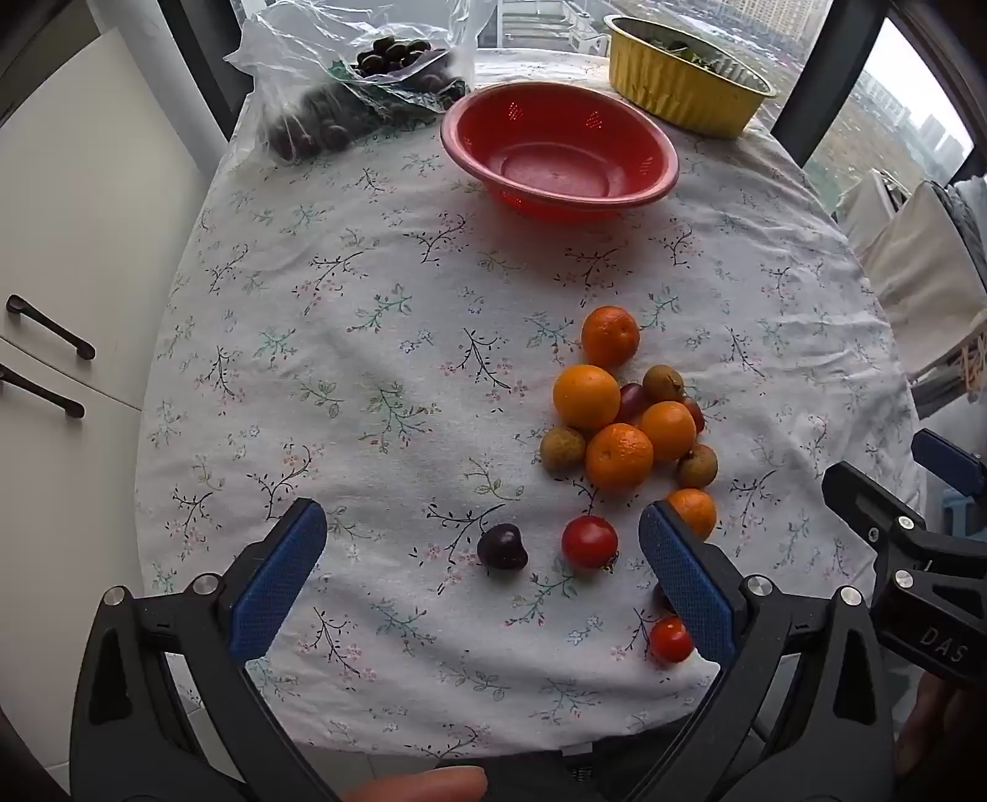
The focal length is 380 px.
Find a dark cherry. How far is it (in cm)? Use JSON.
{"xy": [501, 546], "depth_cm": 19.4}
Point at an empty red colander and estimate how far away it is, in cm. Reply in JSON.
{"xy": [558, 151], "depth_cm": 31.2}
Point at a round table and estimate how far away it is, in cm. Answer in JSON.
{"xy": [383, 383], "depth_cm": 23.8}
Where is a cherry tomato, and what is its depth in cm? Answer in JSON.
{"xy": [588, 541], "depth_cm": 18.9}
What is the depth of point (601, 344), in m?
0.223
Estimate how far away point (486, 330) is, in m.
0.255
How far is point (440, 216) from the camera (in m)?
0.287
